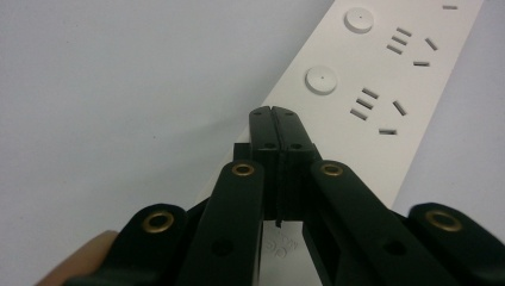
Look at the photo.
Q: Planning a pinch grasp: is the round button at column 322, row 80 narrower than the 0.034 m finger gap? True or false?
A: True.
